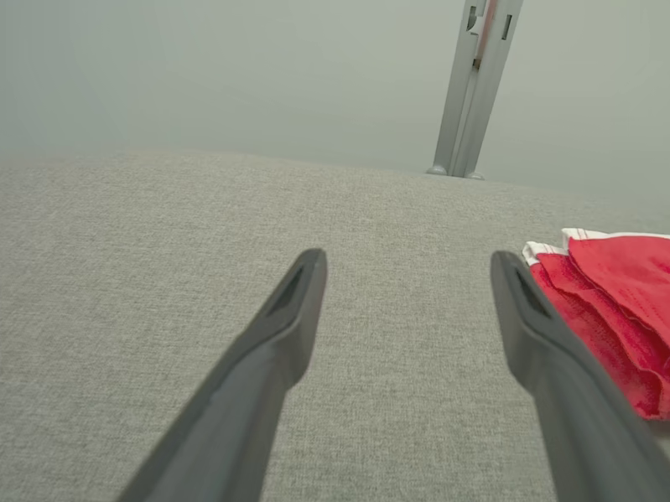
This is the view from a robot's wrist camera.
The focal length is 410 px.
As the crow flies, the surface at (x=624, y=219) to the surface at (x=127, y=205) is 17.1 inches.
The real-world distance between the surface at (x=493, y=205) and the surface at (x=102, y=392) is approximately 12.5 inches.
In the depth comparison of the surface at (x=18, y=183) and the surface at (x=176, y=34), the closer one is the surface at (x=18, y=183).
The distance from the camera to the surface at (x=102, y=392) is 8.0 inches.
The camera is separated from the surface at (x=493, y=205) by 14.3 inches.
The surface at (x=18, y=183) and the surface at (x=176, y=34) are 15.7 inches apart.
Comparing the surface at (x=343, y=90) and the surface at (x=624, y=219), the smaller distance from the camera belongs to the surface at (x=624, y=219).
